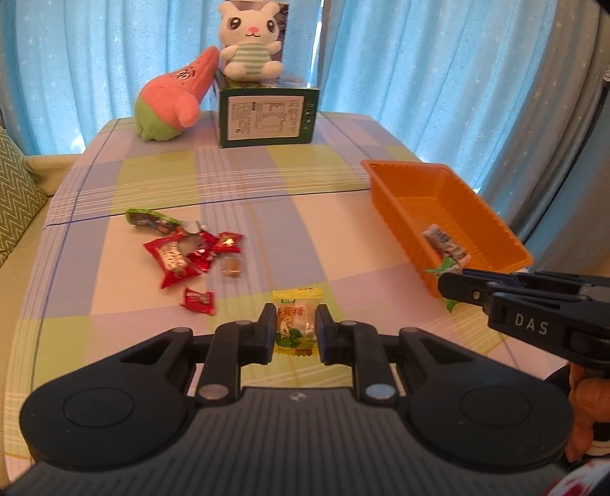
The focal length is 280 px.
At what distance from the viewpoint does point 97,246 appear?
0.33 meters

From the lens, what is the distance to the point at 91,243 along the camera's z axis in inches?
13.07

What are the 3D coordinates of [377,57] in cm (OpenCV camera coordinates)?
(25.2, -58.1, 74.0)

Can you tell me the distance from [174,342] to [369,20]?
3.162 feet

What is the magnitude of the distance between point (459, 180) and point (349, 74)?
0.55m

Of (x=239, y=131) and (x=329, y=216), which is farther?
(x=239, y=131)

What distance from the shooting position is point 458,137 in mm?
916

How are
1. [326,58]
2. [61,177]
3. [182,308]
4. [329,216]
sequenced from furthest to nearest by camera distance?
[61,177] > [326,58] > [329,216] > [182,308]

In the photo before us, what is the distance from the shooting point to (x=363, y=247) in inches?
16.04

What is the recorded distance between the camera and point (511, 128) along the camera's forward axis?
2.785 feet

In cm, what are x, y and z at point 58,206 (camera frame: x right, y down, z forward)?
(-41.7, -6.0, 36.6)

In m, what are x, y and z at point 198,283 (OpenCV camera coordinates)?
(-0.118, 0.050, 0.322)

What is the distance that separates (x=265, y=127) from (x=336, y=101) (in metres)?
0.44

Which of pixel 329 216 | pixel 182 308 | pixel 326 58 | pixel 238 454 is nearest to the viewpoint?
pixel 238 454

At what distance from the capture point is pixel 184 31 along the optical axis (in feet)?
2.16

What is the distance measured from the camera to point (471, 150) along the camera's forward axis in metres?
0.92

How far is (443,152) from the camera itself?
38.40 inches

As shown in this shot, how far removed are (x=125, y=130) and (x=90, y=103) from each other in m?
0.45

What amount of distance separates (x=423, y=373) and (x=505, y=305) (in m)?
0.09

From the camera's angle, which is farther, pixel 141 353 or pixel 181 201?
pixel 181 201

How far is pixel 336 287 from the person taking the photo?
1.146 feet

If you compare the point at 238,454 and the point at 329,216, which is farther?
the point at 329,216

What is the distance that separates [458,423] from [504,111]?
1.16 m
